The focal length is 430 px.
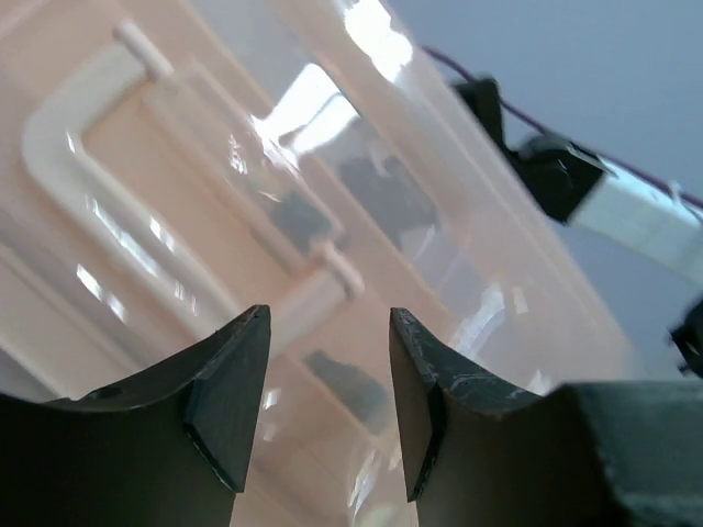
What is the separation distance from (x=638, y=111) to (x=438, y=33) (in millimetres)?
277

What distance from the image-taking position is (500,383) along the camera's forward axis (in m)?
0.08

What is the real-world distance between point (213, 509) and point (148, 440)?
40 millimetres

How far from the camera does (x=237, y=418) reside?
0.360 ft

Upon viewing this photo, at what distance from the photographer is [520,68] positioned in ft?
1.82

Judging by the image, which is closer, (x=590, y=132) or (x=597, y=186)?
(x=597, y=186)

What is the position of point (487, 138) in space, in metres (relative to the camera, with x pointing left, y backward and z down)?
(-0.125, -0.374, -0.112)

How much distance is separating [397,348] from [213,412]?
0.182ft

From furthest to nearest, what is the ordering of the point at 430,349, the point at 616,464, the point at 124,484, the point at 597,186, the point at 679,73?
the point at 679,73
the point at 597,186
the point at 430,349
the point at 124,484
the point at 616,464

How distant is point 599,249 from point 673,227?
0.29 meters

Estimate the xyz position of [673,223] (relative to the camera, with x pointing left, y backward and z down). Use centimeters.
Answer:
(-28.2, -36.4, -3.8)

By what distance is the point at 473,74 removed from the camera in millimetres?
568

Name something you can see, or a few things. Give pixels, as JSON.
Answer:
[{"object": "lid", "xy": [461, 275]}, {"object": "pale handle", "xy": [66, 143]}]

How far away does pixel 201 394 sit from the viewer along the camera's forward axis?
84 mm

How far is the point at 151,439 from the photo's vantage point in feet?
0.21

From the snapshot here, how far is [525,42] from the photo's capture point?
538 millimetres

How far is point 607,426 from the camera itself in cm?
3.2

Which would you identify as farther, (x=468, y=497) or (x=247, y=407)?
(x=247, y=407)
